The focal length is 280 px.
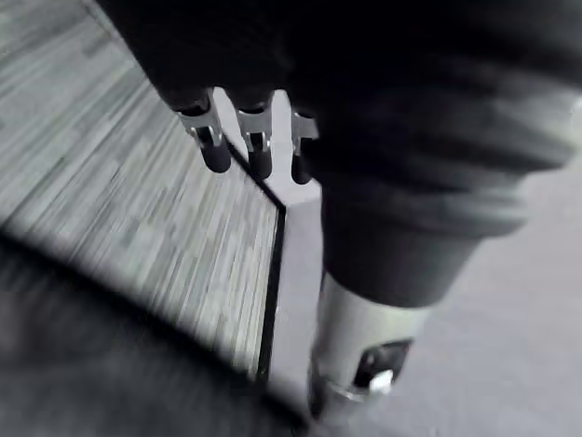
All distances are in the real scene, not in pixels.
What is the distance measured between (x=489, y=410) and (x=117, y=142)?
1063mm

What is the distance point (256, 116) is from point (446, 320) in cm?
78.0

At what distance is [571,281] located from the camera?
655 millimetres

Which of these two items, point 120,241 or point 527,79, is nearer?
point 527,79

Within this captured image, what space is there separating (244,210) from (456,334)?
2.525ft

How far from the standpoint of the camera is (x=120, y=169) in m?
0.708

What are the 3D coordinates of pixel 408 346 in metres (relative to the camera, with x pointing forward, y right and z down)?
(0.084, 0.036, 0.039)

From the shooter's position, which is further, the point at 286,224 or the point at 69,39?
the point at 286,224

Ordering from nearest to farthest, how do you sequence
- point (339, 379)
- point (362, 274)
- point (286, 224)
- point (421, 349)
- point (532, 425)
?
1. point (362, 274)
2. point (339, 379)
3. point (532, 425)
4. point (421, 349)
5. point (286, 224)

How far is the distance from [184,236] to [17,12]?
0.609 metres

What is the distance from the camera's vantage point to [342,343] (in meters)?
0.085

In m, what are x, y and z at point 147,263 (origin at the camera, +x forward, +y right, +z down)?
(0.681, -0.342, 0.108)

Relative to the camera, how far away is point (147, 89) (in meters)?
0.860

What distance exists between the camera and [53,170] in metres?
0.580

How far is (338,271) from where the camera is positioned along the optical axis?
6.7 cm

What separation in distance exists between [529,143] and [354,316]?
0.055m

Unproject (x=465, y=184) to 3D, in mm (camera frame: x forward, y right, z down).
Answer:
(48, 30, -6)

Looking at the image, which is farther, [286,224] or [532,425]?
[286,224]

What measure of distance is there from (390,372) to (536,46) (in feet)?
0.284

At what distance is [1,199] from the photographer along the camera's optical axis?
0.494 metres

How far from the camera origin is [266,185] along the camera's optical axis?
1196 millimetres

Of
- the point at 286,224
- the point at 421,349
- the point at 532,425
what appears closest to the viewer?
the point at 532,425

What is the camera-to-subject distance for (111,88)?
2.502 feet
